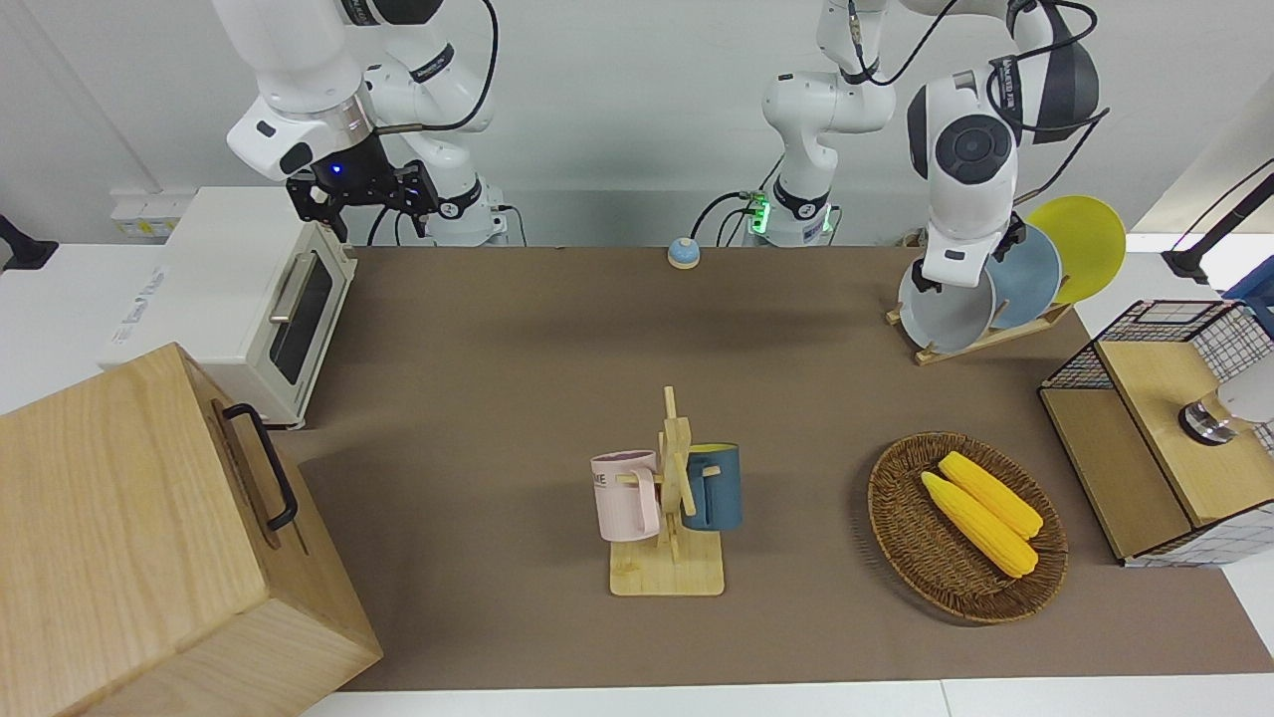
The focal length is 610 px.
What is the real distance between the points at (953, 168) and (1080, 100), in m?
0.15
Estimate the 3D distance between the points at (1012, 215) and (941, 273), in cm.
16.6
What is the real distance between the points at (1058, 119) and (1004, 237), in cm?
24.2
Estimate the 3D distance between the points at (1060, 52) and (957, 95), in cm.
10.0
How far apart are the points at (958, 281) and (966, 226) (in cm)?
7.1
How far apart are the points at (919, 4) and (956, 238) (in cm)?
31.3
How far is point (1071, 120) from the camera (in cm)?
64.2
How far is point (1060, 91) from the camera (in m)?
0.63
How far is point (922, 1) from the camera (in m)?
0.77
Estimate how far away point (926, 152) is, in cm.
68.8
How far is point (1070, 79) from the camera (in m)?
0.62
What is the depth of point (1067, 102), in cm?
63.0
